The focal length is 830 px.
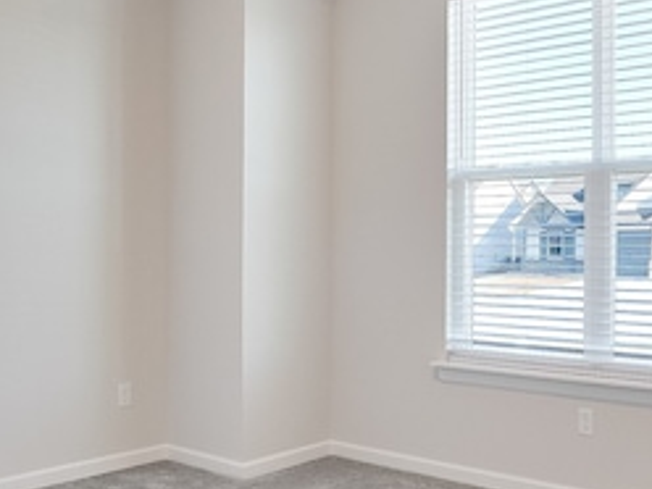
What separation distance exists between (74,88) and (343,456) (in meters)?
2.38

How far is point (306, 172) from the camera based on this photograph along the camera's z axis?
453cm

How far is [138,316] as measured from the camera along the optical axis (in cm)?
458

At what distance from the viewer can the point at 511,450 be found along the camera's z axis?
12.8 feet

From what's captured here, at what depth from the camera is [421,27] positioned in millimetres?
4241

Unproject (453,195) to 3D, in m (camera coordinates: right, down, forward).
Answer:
(0.66, -0.25, 4.16)

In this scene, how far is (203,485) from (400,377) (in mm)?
1106

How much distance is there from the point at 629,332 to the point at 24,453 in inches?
114

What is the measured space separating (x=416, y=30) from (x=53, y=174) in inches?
77.0

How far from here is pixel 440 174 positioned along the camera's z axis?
13.7ft

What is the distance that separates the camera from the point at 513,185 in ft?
12.9

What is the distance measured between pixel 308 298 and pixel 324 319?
0.17m

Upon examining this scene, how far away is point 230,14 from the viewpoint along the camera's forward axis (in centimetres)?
430

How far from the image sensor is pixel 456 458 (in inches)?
162

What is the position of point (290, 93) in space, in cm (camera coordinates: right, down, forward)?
(-17, -80, 443)

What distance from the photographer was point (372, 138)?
4.46 meters

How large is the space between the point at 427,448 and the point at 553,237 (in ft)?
4.21

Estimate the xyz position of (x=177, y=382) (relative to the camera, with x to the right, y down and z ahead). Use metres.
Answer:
(-0.78, 0.74, 4.61)
